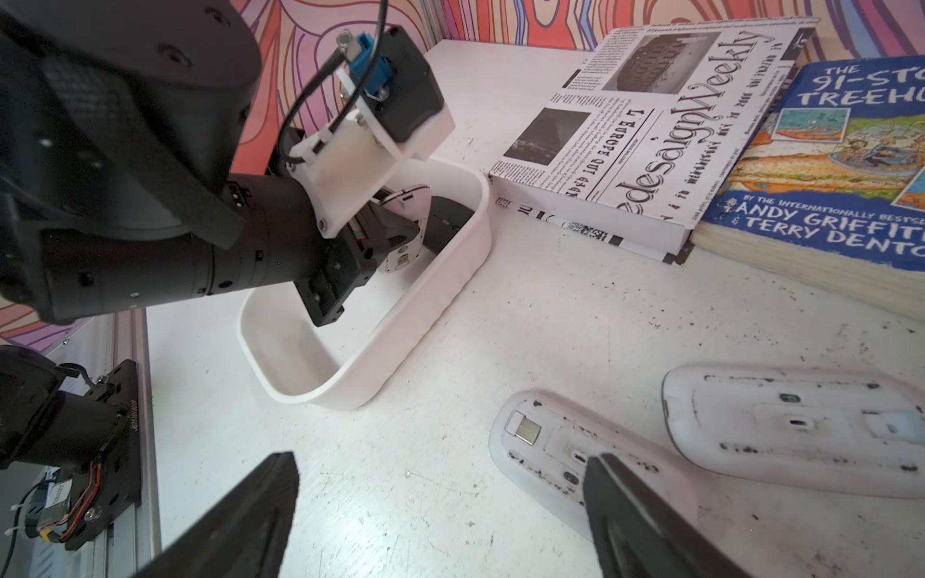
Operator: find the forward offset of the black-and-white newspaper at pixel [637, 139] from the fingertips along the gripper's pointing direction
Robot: 25 cm.
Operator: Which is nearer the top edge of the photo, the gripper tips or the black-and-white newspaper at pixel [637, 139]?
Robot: The black-and-white newspaper at pixel [637, 139].
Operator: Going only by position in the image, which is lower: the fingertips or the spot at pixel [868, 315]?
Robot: The fingertips.
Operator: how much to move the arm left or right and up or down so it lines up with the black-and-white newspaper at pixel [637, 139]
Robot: 17 cm to the right; 7 cm up.
